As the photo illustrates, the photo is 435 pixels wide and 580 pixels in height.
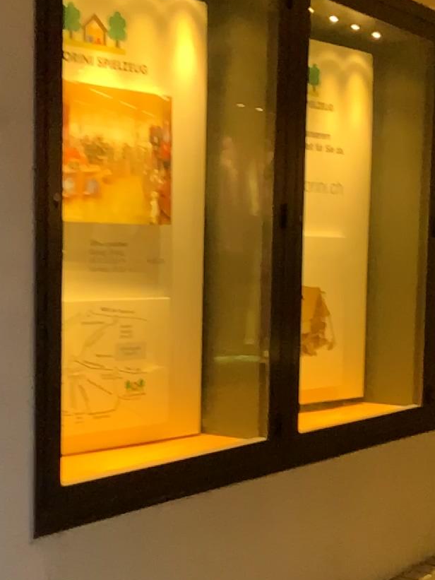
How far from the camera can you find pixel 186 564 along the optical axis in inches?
128

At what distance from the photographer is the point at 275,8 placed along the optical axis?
3.59 m

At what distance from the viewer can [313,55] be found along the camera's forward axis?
4.51 meters

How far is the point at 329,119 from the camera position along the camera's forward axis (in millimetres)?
4570

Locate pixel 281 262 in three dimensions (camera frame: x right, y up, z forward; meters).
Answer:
(0.20, 0.09, 3.58)

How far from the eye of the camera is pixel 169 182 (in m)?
3.61

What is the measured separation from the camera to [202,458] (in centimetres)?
333

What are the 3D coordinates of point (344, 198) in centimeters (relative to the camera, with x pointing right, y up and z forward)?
(51, 37, 459)

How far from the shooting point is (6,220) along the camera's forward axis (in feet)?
8.49

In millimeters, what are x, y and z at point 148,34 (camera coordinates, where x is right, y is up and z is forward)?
(-212, 787, 3511)

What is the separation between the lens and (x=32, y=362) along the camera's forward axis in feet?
8.77

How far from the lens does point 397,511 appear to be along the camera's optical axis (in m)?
4.44
